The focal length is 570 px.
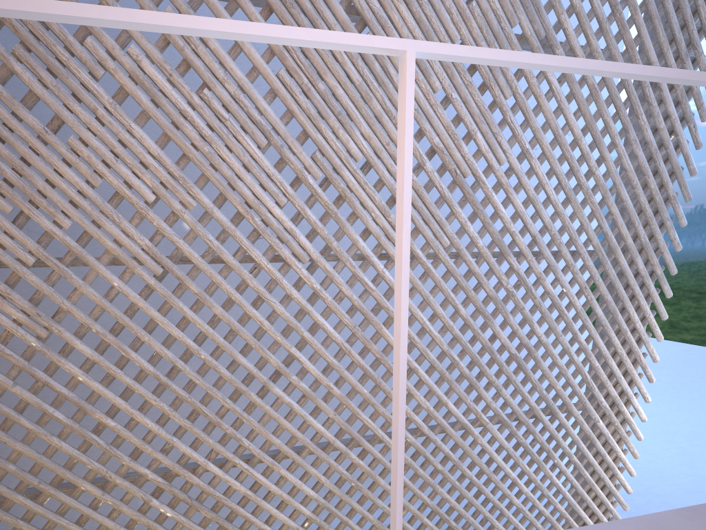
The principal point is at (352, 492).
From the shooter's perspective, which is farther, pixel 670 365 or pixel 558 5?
pixel 670 365

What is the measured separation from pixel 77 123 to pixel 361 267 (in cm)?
105

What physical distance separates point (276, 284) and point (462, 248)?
0.81m

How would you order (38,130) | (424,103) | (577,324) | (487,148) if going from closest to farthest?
1. (38,130)
2. (424,103)
3. (487,148)
4. (577,324)

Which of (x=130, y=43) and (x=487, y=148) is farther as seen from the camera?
(x=130, y=43)

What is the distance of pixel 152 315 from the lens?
1930mm

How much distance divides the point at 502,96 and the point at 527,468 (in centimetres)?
164

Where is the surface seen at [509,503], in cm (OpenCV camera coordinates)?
(85, 6, 310)

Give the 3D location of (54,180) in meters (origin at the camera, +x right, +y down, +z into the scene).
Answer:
(-0.89, -0.93, 1.69)

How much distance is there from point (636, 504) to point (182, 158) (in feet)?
12.0

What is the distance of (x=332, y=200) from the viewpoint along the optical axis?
3.20 m

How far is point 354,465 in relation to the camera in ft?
8.42

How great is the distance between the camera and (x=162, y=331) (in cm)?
316

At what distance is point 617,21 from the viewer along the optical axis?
230cm

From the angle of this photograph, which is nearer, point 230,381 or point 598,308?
point 230,381

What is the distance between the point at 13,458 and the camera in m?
1.95

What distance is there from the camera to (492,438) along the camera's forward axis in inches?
113

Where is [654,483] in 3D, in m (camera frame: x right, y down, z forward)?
(2.38, -0.08, 4.48)

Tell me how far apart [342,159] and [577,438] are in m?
1.84

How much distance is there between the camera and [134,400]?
3246 millimetres

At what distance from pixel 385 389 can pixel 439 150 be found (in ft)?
3.03

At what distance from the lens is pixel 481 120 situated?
86.0 inches

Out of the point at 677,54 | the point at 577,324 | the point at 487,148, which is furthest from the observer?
the point at 577,324
